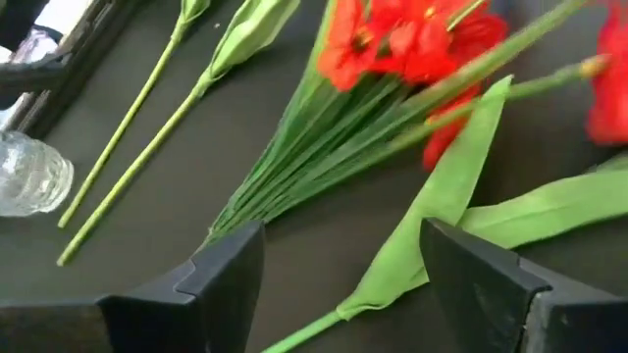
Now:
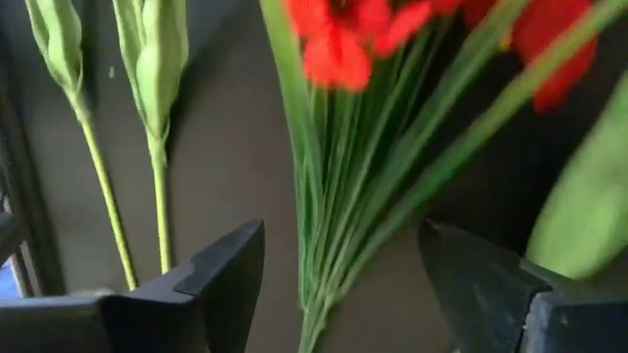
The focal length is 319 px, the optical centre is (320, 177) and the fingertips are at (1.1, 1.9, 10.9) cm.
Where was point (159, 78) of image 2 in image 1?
[242, 42]
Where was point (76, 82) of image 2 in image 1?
[191, 16]
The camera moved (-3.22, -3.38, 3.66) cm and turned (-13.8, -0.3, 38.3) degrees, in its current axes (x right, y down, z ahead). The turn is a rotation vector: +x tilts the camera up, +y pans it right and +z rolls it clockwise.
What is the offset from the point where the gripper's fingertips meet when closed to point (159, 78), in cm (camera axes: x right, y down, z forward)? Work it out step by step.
Same point in image 1: (242, 42)
Lens distortion: small
Corrected for the turn = (242, 42) rotated by (13.8, 0.3, -38.3) degrees = (134, 37)
Shift in y = 37 − 78 = -41 px
Pixels from centre = 37 − 177 = -140 px
Depth = (focal length × move down − pixels from centre × move ahead) ÷ shift = (319 × (-3.38) − (-140) × 3.66) ÷ (-41) = (-1078.22 − (-512.4)) ÷ (-41) = -565.82 ÷ (-41) = 13.8 cm
Right of the camera = (x − centre x) × depth ÷ focal length = (159 − 320) × 13.8 ÷ 319 = -7.0 cm
Down from the camera = (y − centre y) × depth ÷ focal length = (78 − 177) × 13.8 ÷ 319 = -4.3 cm
From the fingertips = (right, down, depth) − fingertips = (-7.0, -4.3, 13.8) − (1.1, 1.9, 10.9) = (-8.1, -6.2, 2.9) cm
If I closed now, would that point be between the fingertips? no
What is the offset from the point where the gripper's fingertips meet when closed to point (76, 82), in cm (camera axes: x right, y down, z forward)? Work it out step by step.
Same point in image 1: (191, 16)
Lens distortion: small
Corrected for the turn = (191, 16) rotated by (13.8, 0.3, -38.3) degrees = (70, 50)
Shift in y = 50 − 82 = -32 px
Pixels from centre = 50 − 177 = -127 px
Depth = (focal length × move down − pixels from centre × move ahead) ÷ shift = (319 × (-3.38) − (-127) × 3.66) ÷ (-32) = (-1078.22 − (-464.82)) ÷ (-32) = -613.4 ÷ (-32) = 19.2 cm
Right of the camera ≈ -14.9 cm
Down from the camera ≈ -5.8 cm
From the fingertips = (right, down, depth) − fingertips = (-14.9, -5.8, 19.2) − (1.1, 1.9, 10.9) = (-16.0, -7.7, 8.3) cm
If I closed now, would that point be between the fingertips? no
